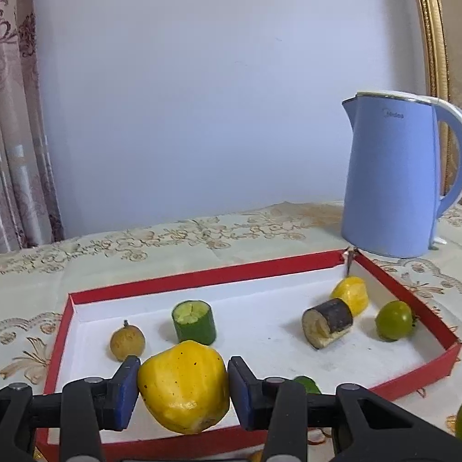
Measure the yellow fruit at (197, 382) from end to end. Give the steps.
Actual span ≈ 3.6 cm
Opposite edges: (147, 407), (225, 370)
Apparent span = √((225 - 147)² + (407 - 370)²) = 86 px
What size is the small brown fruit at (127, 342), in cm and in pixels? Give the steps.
Actual span ≈ 3.1 cm
Opposite edges: (115, 357), (139, 329)
Apparent span = √((139 - 115)² + (357 - 329)²) = 37 px
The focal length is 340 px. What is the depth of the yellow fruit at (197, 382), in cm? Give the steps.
Distance from the camera = focal length · actual span / apparent span = 340 · 3.6 / 86 = 14.2 cm
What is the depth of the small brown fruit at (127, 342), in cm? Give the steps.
Distance from the camera = focal length · actual span / apparent span = 340 · 3.1 / 37 = 28.5 cm
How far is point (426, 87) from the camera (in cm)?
65.3
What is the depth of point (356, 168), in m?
0.434
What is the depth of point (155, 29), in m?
0.907
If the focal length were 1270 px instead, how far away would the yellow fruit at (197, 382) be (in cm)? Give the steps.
Distance from the camera = focal length · actual span / apparent span = 1270 · 3.6 / 86 = 53.2 cm
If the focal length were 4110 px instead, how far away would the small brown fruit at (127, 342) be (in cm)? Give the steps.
Distance from the camera = focal length · actual span / apparent span = 4110 · 3.1 / 37 = 344.4 cm
